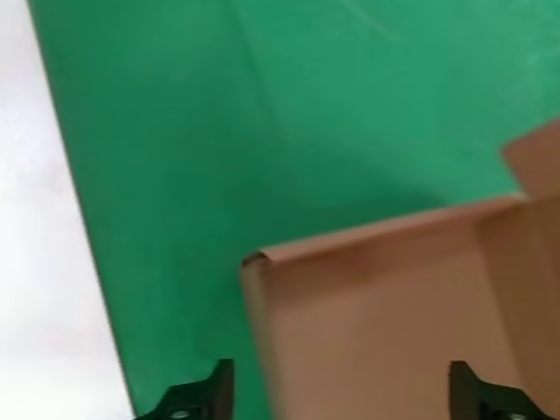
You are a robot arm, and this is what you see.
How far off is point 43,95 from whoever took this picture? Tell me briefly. The distance from the camera to point 43,95 is 27.1 centimetres.
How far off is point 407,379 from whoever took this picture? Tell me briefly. The distance from the camera to point 407,379 is 30.5 centimetres.
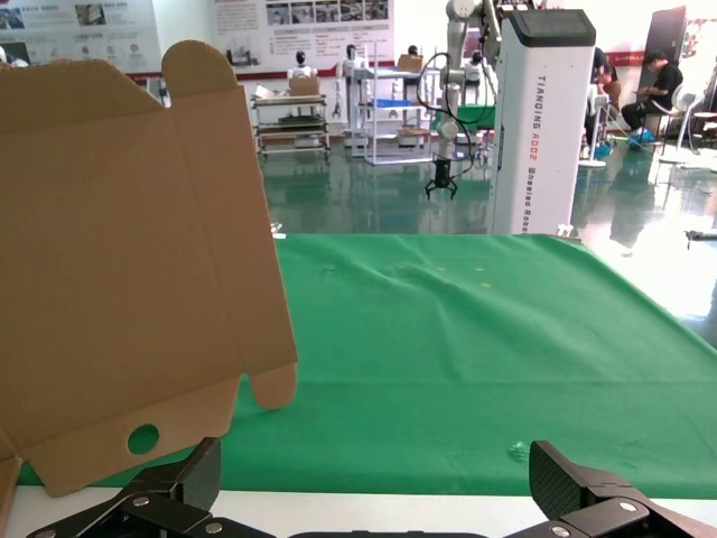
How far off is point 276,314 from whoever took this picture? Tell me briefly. The distance from the camera to point 276,314 is 35.2 centimetres.
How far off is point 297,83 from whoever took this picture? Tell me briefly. The distance from the camera to point 297,83 is 437.5 centimetres.
